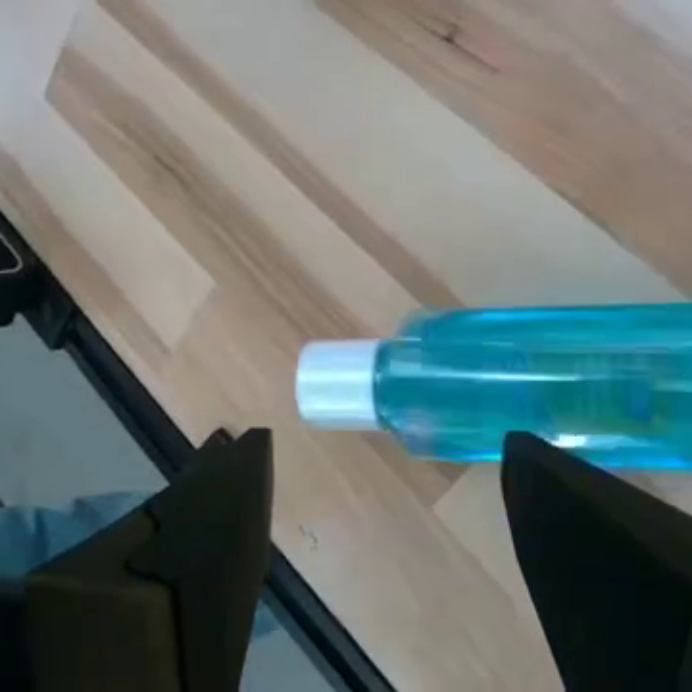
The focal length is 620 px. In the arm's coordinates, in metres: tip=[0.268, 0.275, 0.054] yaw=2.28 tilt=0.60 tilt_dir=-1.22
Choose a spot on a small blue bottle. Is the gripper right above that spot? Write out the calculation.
Small blue bottle: at (587, 375)
Spot straight below the gripper: (467, 406)
Gap right in the image ≈ 0.025 m
Gap up in the image ≈ 0.009 m
Image right, in the arm's axes = (cos(yaw), sin(yaw)) = (cos(2.28), sin(2.28)) = (-0.651, 0.759)
Image up, in the arm's axes = (-sin(yaw), cos(yaw)) = (-0.759, -0.651)
Move = gap right * image right + gap up * image up = 0.025 * (-0.651, 0.759) + 0.009 * (-0.759, -0.651) = (-0.023, 0.013) m
Goal = tip + move = (0.268, 0.275) + (-0.023, 0.013) = (0.245, 0.288) m
Distance to move = sqrt((-0.023)^2 + 0.013^2) = 0.026 m
Lined up (within 0.02 m)? 0.026 >= 0.02, so no
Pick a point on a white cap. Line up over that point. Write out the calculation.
White cap: at (335, 395)
Spot straight below the gripper: (467, 406)
Gap right in the image ≈ -0.032 m
Gap up in the image ≈ 0.000 m
Image right, in the arm's axes = (cos(yaw), sin(yaw)) = (cos(2.28), sin(2.28)) = (-0.651, 0.759)
Image up, in the arm's axes = (-sin(yaw), cos(yaw)) = (-0.759, -0.651)
Move = gap right * image right + gap up * image up = -0.032 * (-0.651, 0.759) + 0.000 * (-0.759, -0.651) = (0.021, -0.024) m
Goal = tip + move = (0.268, 0.275) + (0.021, -0.024) = (0.289, 0.251) m
Distance to move = sqrt(0.021^2 + (-0.024)^2) = 0.032 m
Lined up before moving (within 0.02 m)? 0.032 >= 0.02, so no
